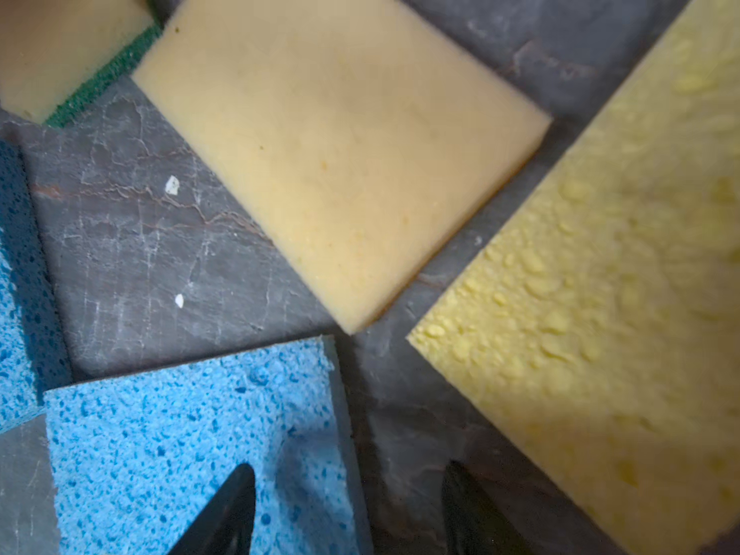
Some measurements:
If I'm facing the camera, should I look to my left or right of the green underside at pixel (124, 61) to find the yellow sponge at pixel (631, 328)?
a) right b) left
b
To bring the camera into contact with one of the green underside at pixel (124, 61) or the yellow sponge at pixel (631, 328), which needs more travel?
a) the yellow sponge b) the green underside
b
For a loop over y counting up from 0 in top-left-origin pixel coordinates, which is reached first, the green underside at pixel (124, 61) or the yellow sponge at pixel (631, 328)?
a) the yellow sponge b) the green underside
b
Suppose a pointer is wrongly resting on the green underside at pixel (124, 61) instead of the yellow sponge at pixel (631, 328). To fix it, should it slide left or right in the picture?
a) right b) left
a
